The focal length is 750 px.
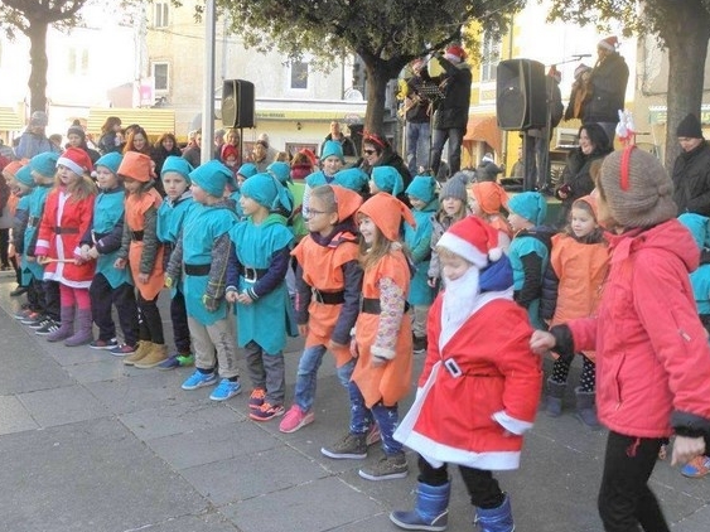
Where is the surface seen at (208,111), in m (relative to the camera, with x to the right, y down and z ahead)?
(-1.64, -1.73, 8.38)

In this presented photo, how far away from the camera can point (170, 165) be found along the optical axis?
19.5 ft

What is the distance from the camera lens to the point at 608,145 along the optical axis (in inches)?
288

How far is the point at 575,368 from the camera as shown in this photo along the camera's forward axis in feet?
21.1

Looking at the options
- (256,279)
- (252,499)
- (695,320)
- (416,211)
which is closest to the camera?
(695,320)

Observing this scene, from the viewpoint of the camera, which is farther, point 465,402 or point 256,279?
point 256,279

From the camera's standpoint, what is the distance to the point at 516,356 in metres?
3.10

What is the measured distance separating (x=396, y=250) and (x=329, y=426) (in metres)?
1.43

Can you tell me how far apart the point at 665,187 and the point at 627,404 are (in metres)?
0.80

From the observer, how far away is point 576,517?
3827 mm

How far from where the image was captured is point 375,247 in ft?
13.9

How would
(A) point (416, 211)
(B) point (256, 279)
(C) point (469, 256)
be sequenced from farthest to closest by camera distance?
(A) point (416, 211)
(B) point (256, 279)
(C) point (469, 256)

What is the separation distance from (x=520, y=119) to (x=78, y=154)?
519cm

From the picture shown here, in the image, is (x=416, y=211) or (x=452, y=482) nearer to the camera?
(x=452, y=482)

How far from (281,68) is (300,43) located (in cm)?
2212

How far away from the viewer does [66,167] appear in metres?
6.52

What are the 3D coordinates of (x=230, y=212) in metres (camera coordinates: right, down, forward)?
(-0.91, -0.39, 5.51)

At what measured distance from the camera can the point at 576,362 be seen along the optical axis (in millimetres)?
6599

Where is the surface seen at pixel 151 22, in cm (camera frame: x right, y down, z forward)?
(-1040, -1250, 3814)

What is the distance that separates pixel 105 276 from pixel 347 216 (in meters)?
2.84

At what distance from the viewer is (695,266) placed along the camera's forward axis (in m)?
2.77

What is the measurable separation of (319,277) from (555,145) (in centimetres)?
1791
